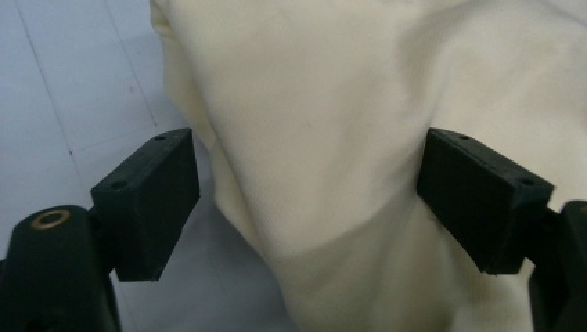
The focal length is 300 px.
### please estimate depth for the spot at pixel x=197, y=287
(Unit: metres)
0.101

### please estimate depth for the spot at pixel x=277, y=181
(Unit: metres)
0.074

### please estimate depth for the spot at pixel x=234, y=134
(Unit: metres)
0.074

